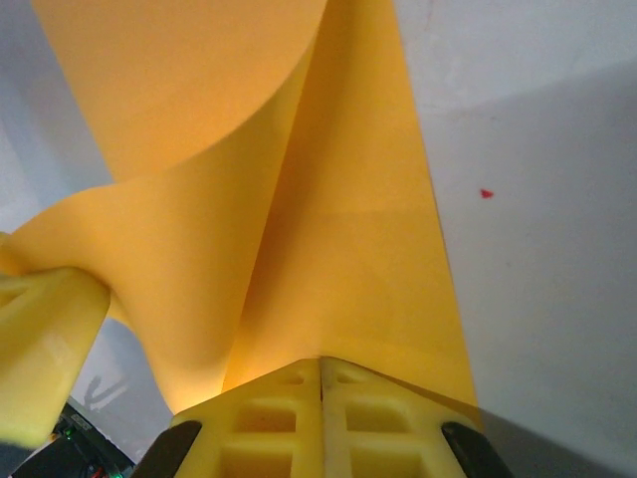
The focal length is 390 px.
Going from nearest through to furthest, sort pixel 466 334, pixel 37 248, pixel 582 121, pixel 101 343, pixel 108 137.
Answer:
1. pixel 582 121
2. pixel 466 334
3. pixel 37 248
4. pixel 108 137
5. pixel 101 343

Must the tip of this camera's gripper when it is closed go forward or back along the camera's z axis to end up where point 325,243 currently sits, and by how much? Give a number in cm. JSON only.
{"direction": "back", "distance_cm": 1.9}

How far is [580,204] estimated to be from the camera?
46 mm

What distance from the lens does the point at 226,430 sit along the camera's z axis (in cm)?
6.2

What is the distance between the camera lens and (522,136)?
4.7 cm

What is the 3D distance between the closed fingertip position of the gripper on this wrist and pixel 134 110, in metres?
0.082

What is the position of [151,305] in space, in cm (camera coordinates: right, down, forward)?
(-3.9, 1.6, 9.2)

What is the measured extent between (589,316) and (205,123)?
7.6 centimetres

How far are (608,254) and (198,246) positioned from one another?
0.068 metres

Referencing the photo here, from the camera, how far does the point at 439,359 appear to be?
2.75 inches

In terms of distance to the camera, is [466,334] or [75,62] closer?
[466,334]

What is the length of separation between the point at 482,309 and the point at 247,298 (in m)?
0.058

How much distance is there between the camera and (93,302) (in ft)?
0.313

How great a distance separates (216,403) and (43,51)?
0.120 m

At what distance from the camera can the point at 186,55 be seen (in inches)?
3.09

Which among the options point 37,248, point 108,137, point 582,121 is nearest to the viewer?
point 582,121

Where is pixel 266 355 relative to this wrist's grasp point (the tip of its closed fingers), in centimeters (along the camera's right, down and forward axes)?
(-1.5, -0.2, 1.2)

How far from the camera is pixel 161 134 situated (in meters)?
0.096

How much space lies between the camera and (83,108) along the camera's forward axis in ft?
0.385

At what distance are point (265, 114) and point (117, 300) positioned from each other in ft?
0.216

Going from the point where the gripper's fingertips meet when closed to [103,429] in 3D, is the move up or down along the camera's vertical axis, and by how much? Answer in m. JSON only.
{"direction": "down", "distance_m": 0.141}

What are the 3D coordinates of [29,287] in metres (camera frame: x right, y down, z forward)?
(-0.064, 0.011, 0.086)

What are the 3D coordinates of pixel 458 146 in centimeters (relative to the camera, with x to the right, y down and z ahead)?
(1.9, -1.2, 5.2)

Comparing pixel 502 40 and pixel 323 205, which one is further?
pixel 323 205

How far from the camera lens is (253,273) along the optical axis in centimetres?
9.3

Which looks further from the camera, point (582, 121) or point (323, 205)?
point (323, 205)
